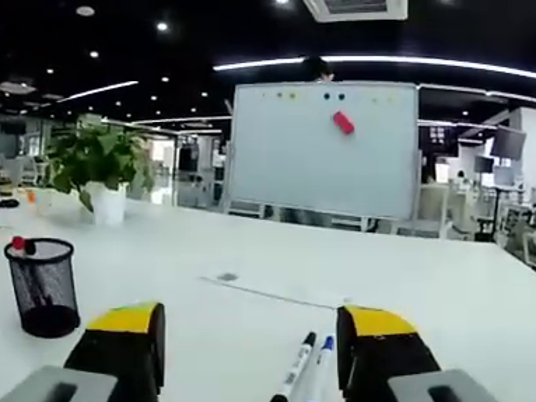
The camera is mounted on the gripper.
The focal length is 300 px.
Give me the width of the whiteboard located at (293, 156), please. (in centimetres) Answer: 59.4 centimetres
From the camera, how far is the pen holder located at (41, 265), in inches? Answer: 9.7 inches
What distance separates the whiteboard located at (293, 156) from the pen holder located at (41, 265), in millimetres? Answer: 1234 millimetres
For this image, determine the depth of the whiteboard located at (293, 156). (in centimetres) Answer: 137.7 centimetres
